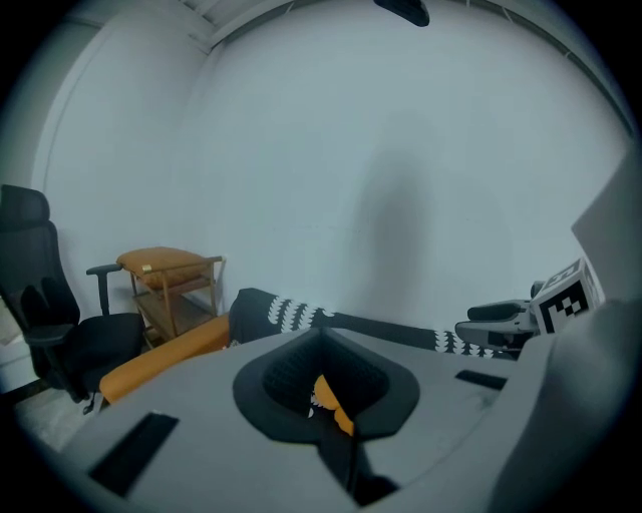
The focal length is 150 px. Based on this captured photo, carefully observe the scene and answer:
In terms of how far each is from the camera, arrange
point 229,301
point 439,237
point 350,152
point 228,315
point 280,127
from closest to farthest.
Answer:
point 439,237
point 350,152
point 280,127
point 228,315
point 229,301

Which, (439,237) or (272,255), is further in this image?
(272,255)

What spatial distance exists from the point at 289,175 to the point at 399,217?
40.6 cm

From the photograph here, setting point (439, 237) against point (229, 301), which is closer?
point (439, 237)

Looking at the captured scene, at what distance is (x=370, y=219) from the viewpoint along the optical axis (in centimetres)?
44.9

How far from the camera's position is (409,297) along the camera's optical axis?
43.3 centimetres

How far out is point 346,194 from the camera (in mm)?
462

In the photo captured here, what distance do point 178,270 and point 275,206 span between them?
472 mm

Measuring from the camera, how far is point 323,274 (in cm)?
52.7

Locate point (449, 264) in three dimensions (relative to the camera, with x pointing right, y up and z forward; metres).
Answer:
(0.394, -0.030, 0.379)

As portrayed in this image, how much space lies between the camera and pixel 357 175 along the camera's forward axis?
440mm

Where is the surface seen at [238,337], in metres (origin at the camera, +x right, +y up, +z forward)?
(-0.345, -0.354, 0.555)

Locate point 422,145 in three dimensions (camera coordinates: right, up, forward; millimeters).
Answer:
(316, 333, 354)

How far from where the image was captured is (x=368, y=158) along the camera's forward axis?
1.378 feet

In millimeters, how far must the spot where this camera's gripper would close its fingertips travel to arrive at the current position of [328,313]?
427

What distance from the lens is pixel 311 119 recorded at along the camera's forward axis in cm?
45.5

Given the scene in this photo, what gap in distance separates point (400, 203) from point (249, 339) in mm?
748

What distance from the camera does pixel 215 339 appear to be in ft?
1.548

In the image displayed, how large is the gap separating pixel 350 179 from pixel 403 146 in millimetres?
201

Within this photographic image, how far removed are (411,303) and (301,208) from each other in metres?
0.486

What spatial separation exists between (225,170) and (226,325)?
71.8 cm

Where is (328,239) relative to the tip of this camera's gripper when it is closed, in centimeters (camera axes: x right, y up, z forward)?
(2.1, 10.1, 39.4)

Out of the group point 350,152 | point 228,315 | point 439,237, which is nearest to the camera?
point 439,237

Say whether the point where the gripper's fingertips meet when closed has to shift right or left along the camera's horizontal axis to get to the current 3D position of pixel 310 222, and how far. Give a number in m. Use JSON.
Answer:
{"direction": "left", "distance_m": 0.040}

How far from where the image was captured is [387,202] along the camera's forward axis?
1.389 feet

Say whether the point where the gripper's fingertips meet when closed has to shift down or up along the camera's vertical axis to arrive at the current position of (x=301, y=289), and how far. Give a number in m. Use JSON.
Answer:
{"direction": "down", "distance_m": 0.079}

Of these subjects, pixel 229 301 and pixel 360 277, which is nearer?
pixel 360 277
